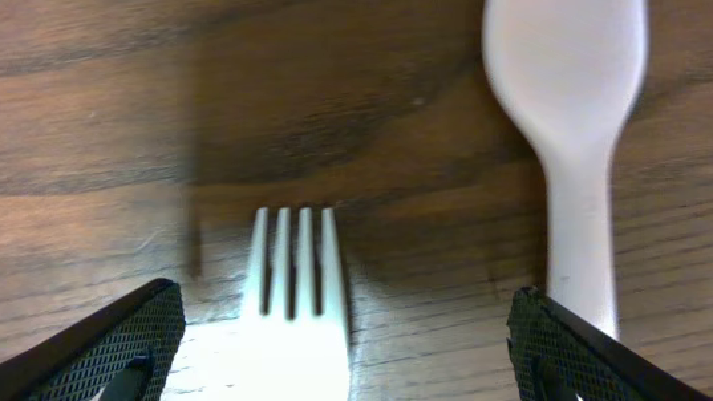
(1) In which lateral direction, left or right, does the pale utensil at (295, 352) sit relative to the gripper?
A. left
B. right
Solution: A
